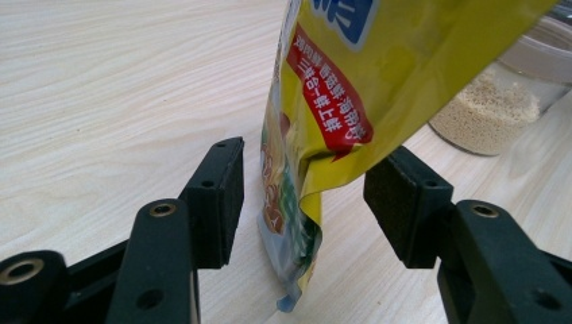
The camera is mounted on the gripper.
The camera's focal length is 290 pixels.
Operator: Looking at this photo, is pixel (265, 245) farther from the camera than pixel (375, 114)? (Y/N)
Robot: Y
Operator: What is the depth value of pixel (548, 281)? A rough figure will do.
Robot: approx. 5 centimeters
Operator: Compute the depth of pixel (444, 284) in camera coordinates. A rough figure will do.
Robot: approx. 7 centimeters
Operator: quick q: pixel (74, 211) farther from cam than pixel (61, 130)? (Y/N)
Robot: N
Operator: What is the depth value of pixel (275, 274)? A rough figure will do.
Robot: approx. 16 centimeters
